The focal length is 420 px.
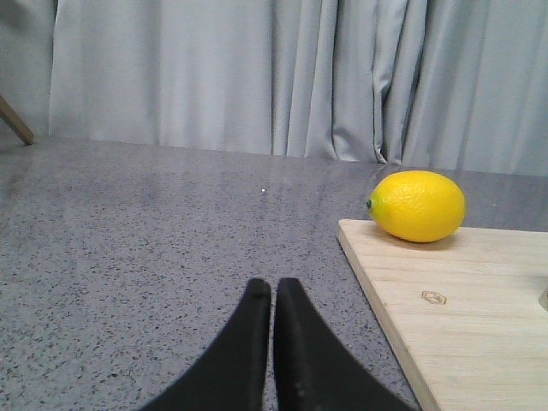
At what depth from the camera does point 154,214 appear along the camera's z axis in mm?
444

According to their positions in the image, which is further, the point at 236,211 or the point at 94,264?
the point at 236,211

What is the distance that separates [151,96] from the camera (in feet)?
2.33

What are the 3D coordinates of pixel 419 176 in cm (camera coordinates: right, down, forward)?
(12.8, -1.0, 37.3)

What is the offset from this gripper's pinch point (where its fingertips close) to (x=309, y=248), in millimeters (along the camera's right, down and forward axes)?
(34, 25, 284)

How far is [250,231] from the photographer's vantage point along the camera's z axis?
1.393ft

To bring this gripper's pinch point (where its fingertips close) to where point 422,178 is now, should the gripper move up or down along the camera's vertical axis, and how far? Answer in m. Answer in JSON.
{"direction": "up", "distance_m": 0.041}

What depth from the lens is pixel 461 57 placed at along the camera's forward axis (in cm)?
72.9

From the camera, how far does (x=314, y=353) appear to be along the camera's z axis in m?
0.08

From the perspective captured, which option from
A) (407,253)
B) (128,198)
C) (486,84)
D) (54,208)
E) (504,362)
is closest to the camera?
(504,362)

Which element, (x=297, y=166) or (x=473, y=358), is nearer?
(x=473, y=358)

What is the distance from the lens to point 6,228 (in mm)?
383

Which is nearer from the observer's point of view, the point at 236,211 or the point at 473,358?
the point at 473,358

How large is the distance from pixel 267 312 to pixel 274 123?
0.66 meters

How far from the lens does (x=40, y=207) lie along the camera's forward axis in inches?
17.03

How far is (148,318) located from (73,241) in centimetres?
13.6

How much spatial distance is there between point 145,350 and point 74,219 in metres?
0.21

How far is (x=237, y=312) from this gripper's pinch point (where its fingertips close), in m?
0.03

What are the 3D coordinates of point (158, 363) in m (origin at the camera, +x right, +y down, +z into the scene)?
(-0.066, 0.100, 0.243)

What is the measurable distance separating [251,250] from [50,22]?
523 mm

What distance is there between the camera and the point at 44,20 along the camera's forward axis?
653mm

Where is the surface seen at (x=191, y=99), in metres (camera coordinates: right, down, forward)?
(-0.142, -0.151, 0.722)

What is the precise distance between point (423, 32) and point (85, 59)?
537mm

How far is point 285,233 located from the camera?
43.0 centimetres

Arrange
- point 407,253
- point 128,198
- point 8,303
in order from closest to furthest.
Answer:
point 8,303 → point 407,253 → point 128,198

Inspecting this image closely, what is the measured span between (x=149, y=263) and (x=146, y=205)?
0.13 metres

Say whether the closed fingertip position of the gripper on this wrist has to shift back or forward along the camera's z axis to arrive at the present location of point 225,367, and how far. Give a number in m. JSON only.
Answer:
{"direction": "back", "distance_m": 0.045}
